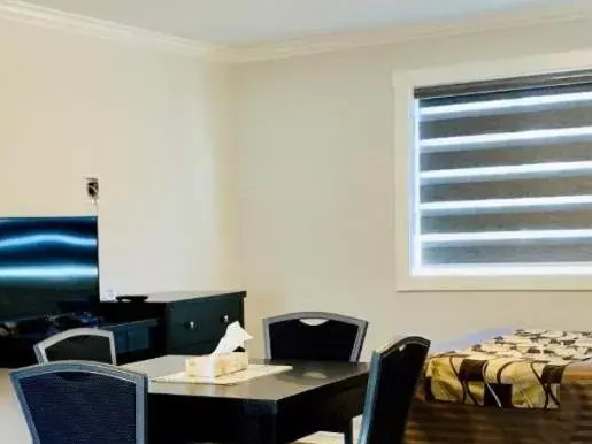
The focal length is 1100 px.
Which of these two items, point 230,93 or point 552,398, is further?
point 230,93

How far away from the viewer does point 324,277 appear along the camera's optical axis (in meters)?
7.29

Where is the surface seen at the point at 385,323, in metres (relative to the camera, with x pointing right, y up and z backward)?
(0.56, -0.65, -7.13)

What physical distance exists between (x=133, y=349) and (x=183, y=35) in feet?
7.42

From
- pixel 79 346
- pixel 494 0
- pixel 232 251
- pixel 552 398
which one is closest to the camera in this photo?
pixel 79 346

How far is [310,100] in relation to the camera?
733 cm

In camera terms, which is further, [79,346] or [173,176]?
[173,176]

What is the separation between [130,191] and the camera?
6.43 metres

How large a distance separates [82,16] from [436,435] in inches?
116

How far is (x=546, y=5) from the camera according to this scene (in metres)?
6.55

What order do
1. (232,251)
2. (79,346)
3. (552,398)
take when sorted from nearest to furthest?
(79,346), (552,398), (232,251)

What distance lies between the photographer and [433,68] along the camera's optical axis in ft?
23.0

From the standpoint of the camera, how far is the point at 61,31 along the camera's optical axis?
590 cm

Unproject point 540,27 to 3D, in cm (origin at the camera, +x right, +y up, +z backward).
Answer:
(137, 110, -676)

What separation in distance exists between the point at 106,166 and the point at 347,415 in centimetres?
321

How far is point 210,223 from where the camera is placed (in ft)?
23.9

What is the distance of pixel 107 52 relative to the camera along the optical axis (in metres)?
6.30

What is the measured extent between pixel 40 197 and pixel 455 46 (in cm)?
276

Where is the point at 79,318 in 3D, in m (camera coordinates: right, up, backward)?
(-1.08, -0.48, -5.42)

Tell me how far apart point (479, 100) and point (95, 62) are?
7.74 ft

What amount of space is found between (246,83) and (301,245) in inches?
45.7

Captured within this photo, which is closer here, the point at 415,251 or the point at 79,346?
the point at 79,346

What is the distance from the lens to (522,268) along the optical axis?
687 cm
